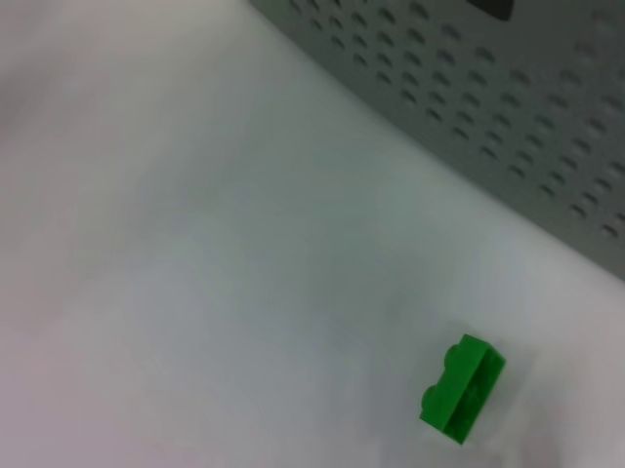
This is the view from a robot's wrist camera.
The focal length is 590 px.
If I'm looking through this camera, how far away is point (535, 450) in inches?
7.7

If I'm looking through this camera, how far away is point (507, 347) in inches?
8.1

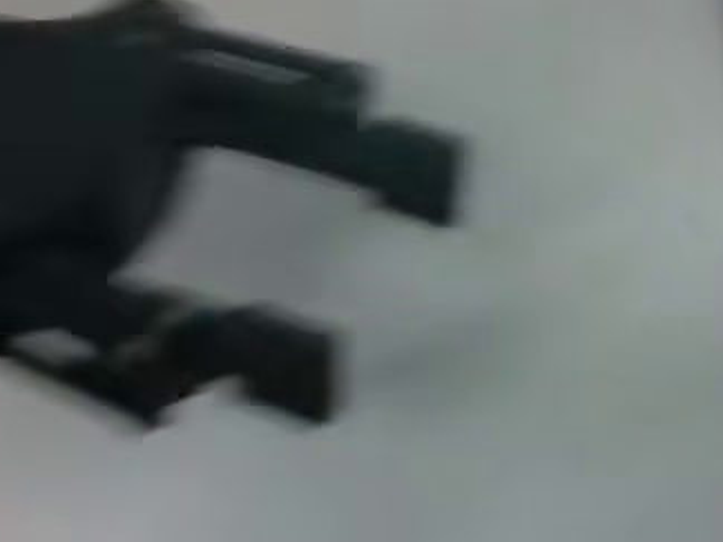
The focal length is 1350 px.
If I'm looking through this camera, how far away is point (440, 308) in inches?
15.9

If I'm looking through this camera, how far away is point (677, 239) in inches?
15.3

